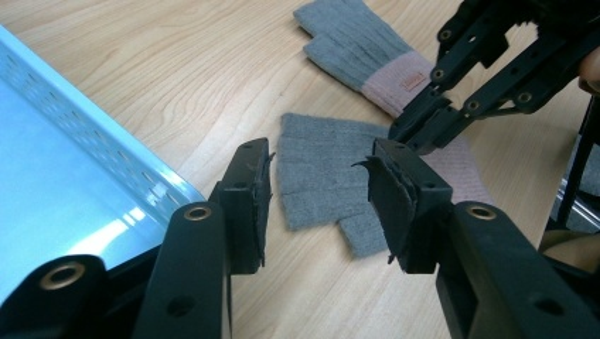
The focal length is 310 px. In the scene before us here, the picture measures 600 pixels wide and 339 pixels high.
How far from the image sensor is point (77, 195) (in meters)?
0.188

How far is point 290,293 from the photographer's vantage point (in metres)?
0.188

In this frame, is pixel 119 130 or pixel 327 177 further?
pixel 327 177

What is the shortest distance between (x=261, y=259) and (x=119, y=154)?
3.62 inches

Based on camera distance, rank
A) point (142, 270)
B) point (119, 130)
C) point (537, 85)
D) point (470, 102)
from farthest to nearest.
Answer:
1. point (470, 102)
2. point (537, 85)
3. point (119, 130)
4. point (142, 270)

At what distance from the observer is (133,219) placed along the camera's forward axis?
18.8 centimetres

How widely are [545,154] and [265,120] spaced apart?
265 mm

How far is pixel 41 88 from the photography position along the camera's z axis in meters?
0.147

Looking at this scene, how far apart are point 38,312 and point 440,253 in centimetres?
8.5

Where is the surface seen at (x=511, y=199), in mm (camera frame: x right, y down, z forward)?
(176, 25, 254)

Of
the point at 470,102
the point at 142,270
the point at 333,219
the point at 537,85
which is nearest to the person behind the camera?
the point at 142,270

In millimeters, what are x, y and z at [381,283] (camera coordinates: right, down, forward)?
(53, 75, 201)

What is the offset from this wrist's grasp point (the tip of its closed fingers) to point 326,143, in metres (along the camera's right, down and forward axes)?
(0.015, -0.016, 0.128)

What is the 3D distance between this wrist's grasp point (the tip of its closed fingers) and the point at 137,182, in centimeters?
10.1

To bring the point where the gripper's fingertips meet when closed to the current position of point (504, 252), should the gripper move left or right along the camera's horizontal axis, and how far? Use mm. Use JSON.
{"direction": "right", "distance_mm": 36}

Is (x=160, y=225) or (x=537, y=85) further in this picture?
(x=160, y=225)

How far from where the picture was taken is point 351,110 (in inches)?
10.37

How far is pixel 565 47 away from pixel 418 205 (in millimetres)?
128

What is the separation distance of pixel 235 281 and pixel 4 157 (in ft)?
0.536

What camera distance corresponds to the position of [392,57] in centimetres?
29.2

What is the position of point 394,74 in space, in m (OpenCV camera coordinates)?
(0.085, -0.087, 0.279)

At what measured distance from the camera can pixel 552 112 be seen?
0.320m

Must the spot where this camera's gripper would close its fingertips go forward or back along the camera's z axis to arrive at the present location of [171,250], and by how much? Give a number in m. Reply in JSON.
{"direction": "back", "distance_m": 0.045}

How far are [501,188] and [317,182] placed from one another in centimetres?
16.3

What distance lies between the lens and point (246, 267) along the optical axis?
8.5 cm

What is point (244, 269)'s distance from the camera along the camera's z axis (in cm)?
8.5
